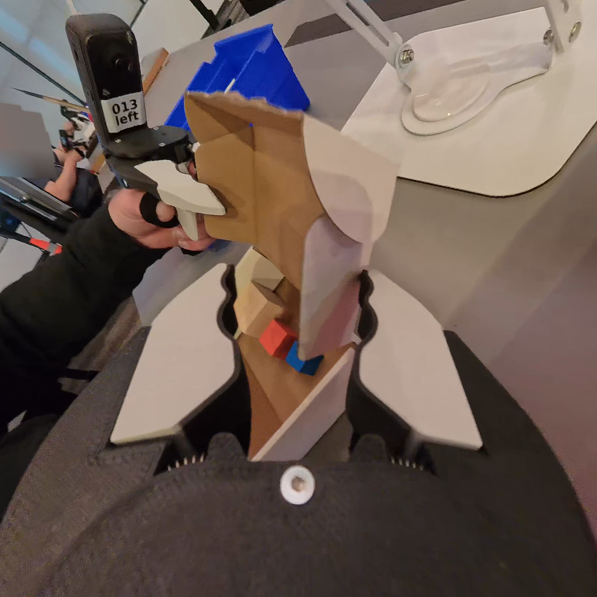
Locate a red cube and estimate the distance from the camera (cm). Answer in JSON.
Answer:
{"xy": [276, 340], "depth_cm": 24.9}

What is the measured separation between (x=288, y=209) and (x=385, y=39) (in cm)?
25.7

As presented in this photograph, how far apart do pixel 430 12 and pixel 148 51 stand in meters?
5.052

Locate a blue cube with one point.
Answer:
(303, 360)

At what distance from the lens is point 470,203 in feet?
0.705

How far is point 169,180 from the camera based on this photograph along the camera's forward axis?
0.715 feet

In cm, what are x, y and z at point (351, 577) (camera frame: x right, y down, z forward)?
(0.8, 3.9, 4.1)

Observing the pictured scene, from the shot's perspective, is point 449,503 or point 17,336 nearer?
point 449,503

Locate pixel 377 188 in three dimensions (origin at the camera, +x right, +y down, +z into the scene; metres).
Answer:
(0.030, -0.042, 0.104)

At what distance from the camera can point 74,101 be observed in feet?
12.018

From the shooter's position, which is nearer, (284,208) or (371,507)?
(371,507)

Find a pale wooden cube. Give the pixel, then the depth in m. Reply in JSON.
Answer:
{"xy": [255, 304], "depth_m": 0.263}

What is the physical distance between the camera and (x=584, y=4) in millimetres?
206

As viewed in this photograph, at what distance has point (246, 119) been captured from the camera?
0.147 m

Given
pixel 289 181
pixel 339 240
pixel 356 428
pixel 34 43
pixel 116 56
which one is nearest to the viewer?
pixel 356 428

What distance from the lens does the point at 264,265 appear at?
0.902 feet

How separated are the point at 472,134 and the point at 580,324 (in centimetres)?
16.6

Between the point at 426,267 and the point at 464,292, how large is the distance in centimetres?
3.3

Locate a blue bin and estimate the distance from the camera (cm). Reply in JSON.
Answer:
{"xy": [251, 66], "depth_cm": 33.3}

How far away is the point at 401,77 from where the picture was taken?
292 mm

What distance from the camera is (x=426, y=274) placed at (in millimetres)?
218
